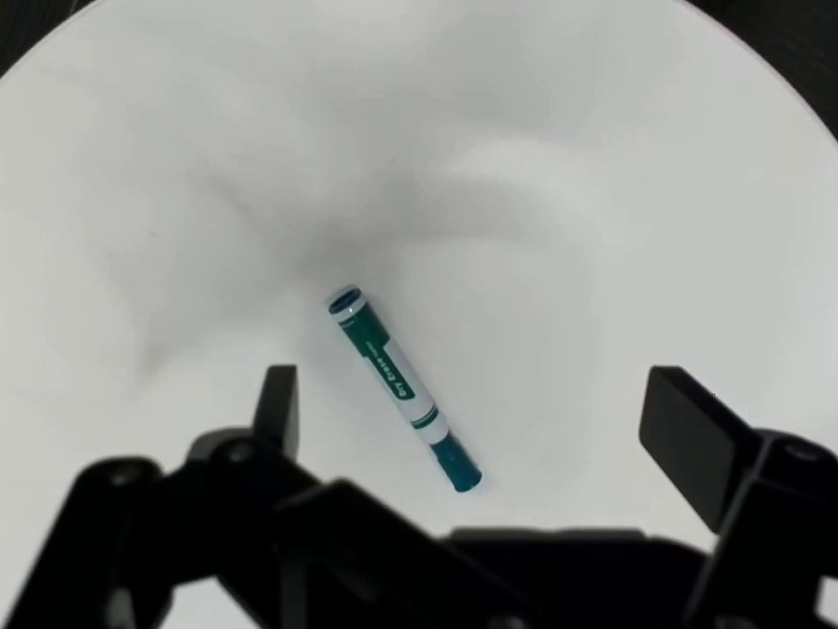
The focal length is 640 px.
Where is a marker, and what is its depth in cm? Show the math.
Pixel: (403, 386)
Edges: (338, 291), (476, 486)
Apparent size = sqrt((476 - 338)^2 + (486 - 291)^2) = 239 px
Actual size ≈ 14.4 cm
Depth = focal length * actual size / apparent size = 640 * 14.4 / 239 = 38.6 cm
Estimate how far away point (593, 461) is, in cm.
37.7
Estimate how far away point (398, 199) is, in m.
0.331
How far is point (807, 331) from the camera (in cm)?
34.3
